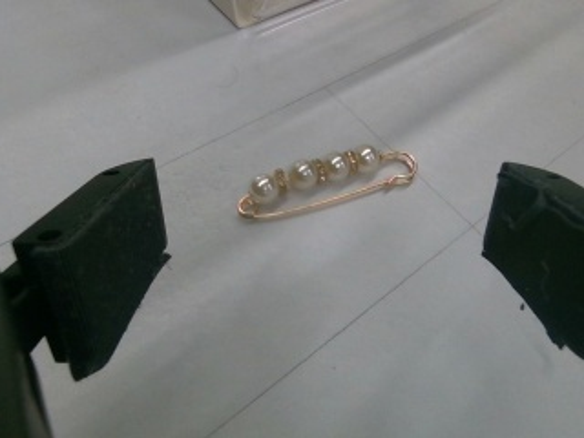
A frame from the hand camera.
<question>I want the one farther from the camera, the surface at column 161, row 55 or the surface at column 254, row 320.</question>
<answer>The surface at column 161, row 55</answer>
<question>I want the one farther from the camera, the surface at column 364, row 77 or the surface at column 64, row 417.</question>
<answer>The surface at column 364, row 77</answer>
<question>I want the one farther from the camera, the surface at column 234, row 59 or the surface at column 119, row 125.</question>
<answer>The surface at column 234, row 59</answer>
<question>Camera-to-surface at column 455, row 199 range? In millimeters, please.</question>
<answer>161 mm</answer>
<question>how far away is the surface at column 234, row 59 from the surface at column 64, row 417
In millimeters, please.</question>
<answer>163 mm</answer>
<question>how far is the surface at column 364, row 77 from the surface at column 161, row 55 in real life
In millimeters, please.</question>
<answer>100 mm</answer>
